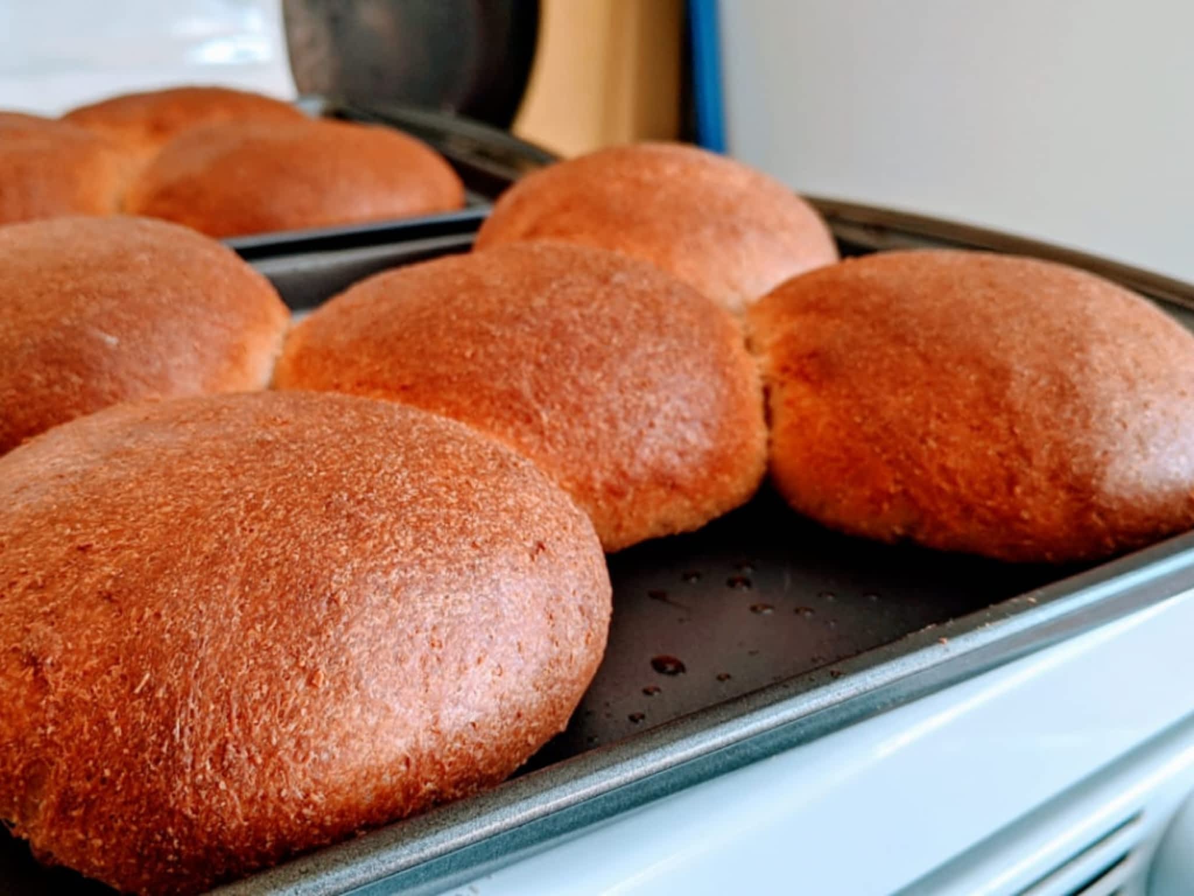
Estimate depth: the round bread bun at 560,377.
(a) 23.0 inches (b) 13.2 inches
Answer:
(b)
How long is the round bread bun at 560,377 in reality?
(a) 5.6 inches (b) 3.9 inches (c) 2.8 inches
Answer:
(b)
